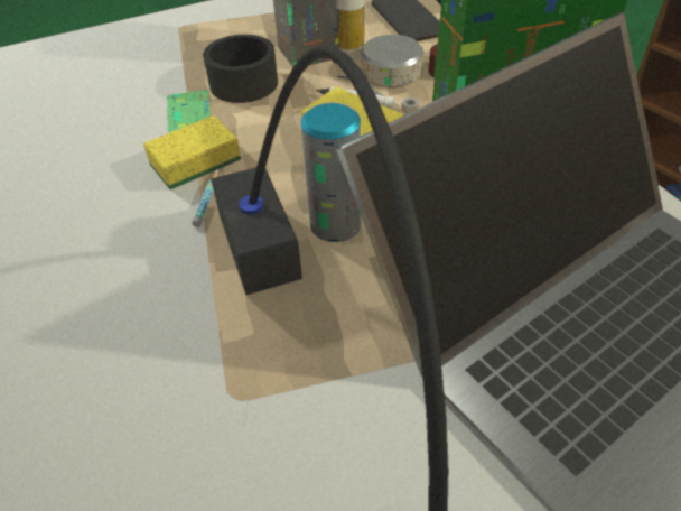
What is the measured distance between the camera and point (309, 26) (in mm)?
806

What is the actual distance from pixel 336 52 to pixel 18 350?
0.392 m

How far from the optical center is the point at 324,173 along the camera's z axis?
0.541m

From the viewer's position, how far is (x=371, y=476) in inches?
17.58

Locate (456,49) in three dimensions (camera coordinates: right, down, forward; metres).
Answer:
(0.112, -0.199, 0.585)

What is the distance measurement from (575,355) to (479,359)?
78 millimetres

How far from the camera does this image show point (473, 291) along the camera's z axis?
1.644 ft

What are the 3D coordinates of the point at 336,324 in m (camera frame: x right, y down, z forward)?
(-0.003, 0.062, 0.541)

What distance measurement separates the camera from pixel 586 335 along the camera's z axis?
510 mm

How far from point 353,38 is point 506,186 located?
0.425 meters

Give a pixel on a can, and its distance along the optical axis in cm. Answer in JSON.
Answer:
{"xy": [328, 172], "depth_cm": 53.9}

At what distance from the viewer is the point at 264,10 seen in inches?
38.13

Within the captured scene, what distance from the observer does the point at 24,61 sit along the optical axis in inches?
34.64

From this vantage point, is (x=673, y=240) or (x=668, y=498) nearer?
(x=668, y=498)

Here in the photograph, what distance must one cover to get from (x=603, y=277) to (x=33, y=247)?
0.559 meters

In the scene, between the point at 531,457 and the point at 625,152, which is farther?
the point at 625,152

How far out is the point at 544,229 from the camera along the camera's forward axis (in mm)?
534

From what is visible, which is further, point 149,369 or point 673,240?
point 673,240

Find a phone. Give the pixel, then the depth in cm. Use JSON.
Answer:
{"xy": [407, 16], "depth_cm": 92.3}
